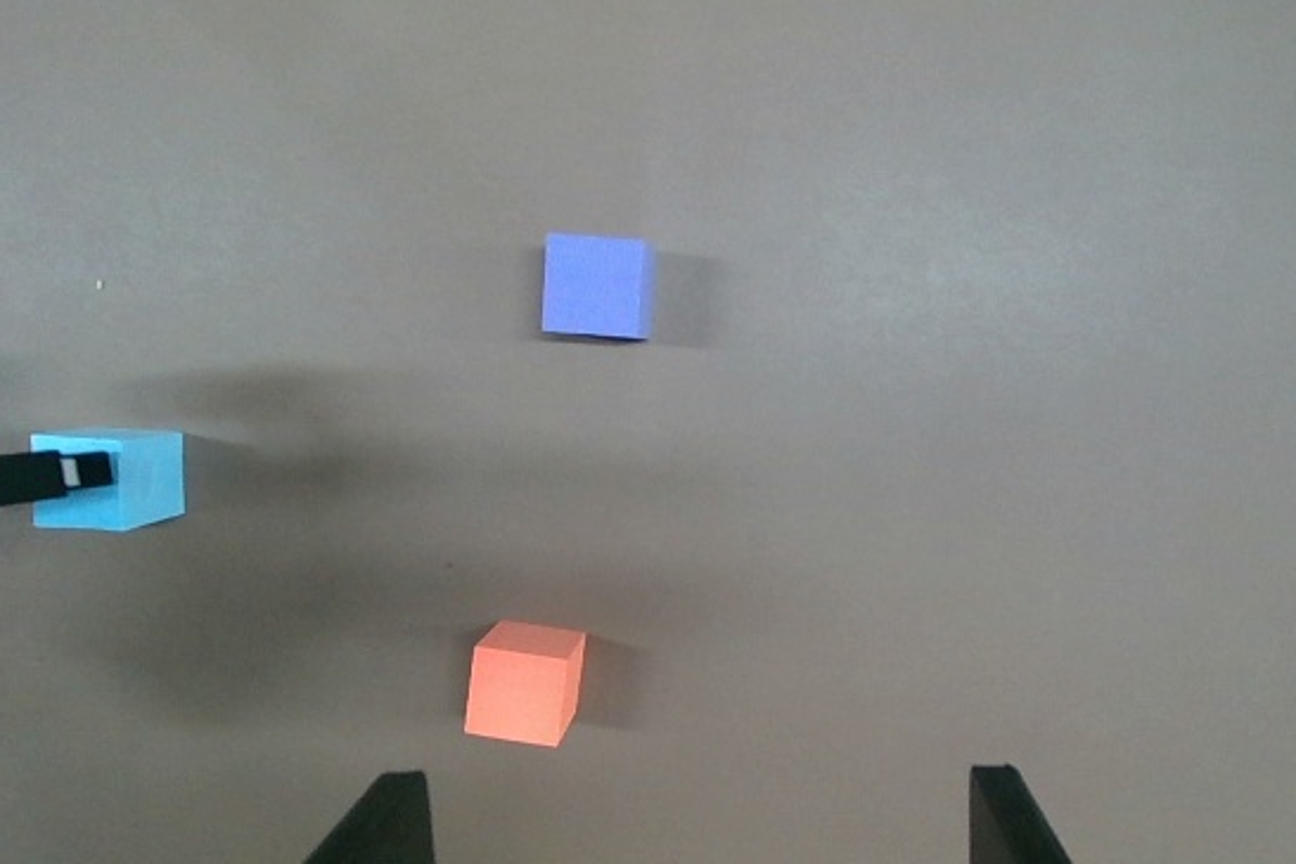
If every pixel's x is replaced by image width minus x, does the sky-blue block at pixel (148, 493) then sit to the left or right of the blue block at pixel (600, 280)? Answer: right
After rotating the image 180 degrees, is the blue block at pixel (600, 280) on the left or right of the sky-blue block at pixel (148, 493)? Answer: left
